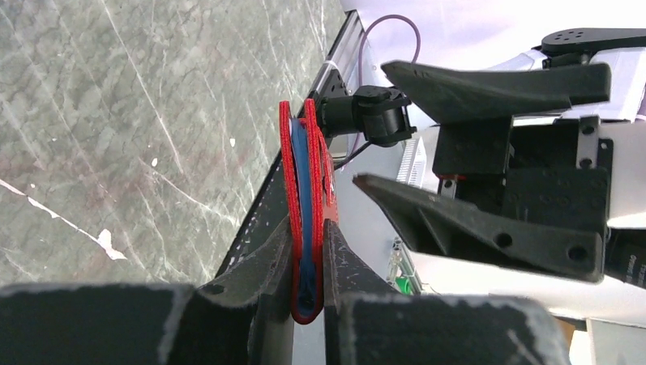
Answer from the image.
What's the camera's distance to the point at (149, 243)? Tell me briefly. 12.7 inches from the camera.
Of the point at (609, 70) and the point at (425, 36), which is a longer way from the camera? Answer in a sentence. The point at (425, 36) lies farther out.
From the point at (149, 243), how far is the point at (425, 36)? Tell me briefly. Just about 26.3 inches.
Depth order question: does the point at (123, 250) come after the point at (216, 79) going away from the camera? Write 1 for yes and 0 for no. 0
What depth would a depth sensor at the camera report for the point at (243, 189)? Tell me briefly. 17.1 inches, roughly.
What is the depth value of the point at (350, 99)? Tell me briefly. Somewhere near 22.0 inches.
